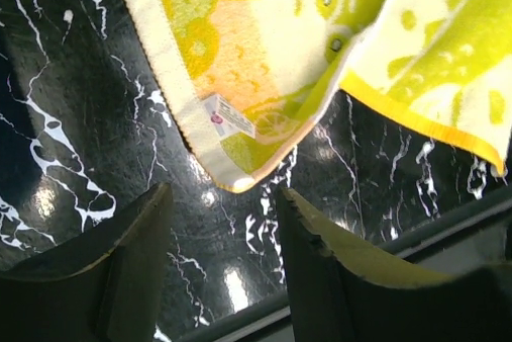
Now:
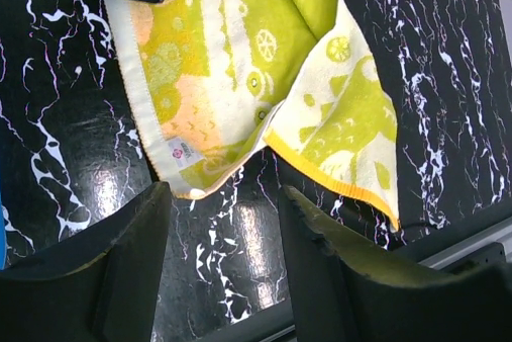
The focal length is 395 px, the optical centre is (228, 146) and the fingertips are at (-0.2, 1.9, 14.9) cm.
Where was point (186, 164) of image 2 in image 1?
[229, 131]
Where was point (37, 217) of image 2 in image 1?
[52, 211]
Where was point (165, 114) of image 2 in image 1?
[197, 65]
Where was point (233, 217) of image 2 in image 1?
[291, 180]
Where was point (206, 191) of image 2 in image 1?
[253, 176]
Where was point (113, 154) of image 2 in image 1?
[133, 126]
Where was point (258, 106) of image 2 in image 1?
[331, 33]
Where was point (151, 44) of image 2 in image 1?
out of view
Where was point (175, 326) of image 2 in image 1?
[224, 297]
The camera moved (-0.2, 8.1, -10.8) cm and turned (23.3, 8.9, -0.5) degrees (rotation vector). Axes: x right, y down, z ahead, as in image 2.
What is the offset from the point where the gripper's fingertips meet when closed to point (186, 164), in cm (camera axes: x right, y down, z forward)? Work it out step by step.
Match in image 1: (229, 131)
Lens distortion: small
Without the rotation = (229, 131) rotated by (-23.3, -8.9, 0.5) degrees = (163, 300)
Parallax in y = 300 − 164 = 136 px
Pixels from centre = 300 − 146 = 154 px
Depth = (focal length × move down − pixels from centre × move ahead) / parallax = (395 × 8.1 − 154 × (-10.8)) / 136 = (3199.5 − (-1663.2)) / 136 = 4862.7 / 136 = 35.8 cm
Right of the camera = (x − centre x) × depth / focal length = (186 − 228) × 35.8 / 395 = -3.8 cm
Down from the camera = (y − centre y) × depth / focal length = (164 − 146) × 35.8 / 395 = 1.6 cm
Offset = (right, down, depth) − fingertips = (-3.8, 1.6, 35.8) − (-0.2, 1.9, 14.9) = (-3.6, -0.3, 20.9) cm
Would closing now pinch that exact spot? no
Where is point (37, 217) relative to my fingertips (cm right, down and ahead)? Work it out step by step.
Match in image 1: (52, 211)
Lens distortion: small
Without the rotation = (52, 211) rotated by (-23.3, -8.9, 0.5) degrees = (-72, 414)
Parallax in y = 414 − 217 = 197 px
Pixels from centre = 414 − 146 = 268 px
Depth = (focal length × move down − pixels from centre × move ahead) / parallax = (395 × 8.1 − 268 × (-10.8)) / 197 = (3199.5 − (-2894.4)) / 197 = 6093.9 / 197 = 30.9 cm
Right of the camera ≈ -15.1 cm
Down from the camera ≈ 5.6 cm
Offset = (right, down, depth) − fingertips = (-15.1, 5.6, 30.9) − (-0.2, 1.9, 14.9) = (-14.9, 3.7, 16.0) cm
Would closing now pinch that exact spot? no
